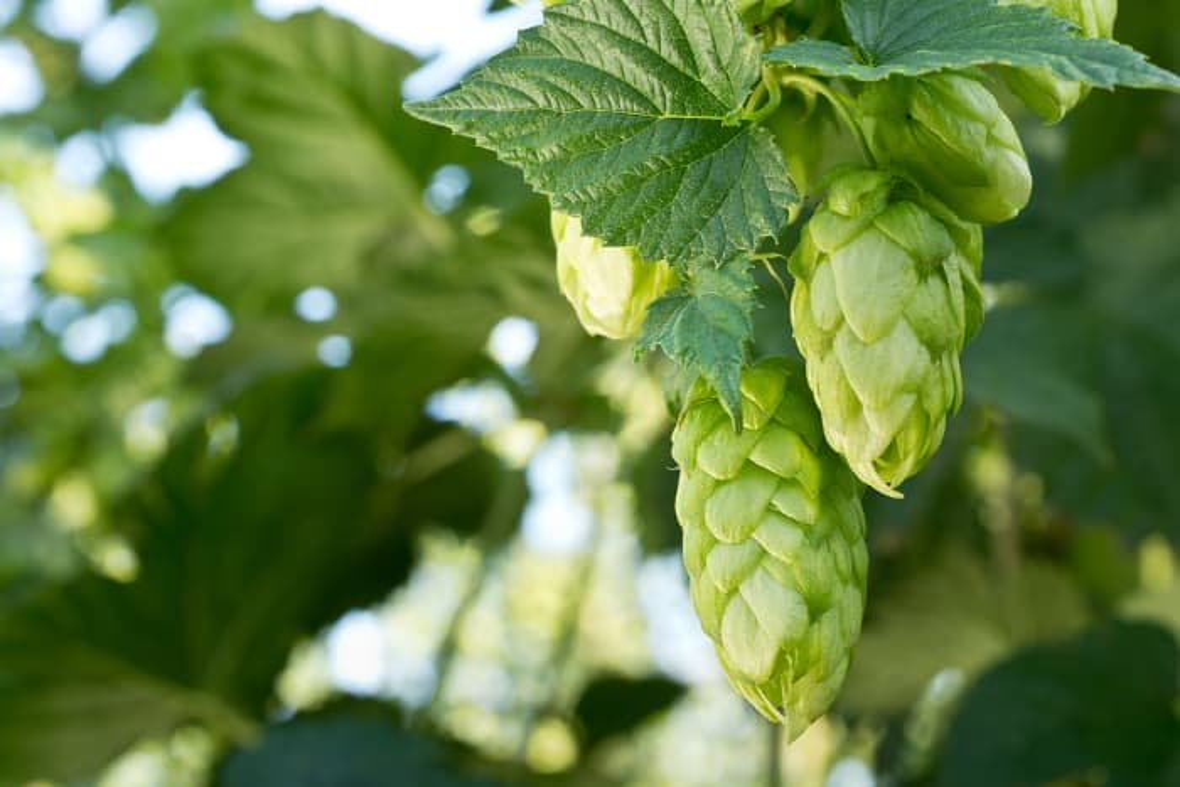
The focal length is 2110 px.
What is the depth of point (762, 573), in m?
0.28
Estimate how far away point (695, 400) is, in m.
0.30
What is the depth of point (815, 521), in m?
0.28
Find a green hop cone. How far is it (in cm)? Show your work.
Location: (771, 541)
Endpoints: (747, 369), (801, 730)
Apparent size = √((801 - 747)² + (730 - 369)²) = 365 px
True size ≈ 4.9 cm
Distance from the camera = focal length · true size / apparent size = 2110 · 4.9 / 365 = 28.3 cm
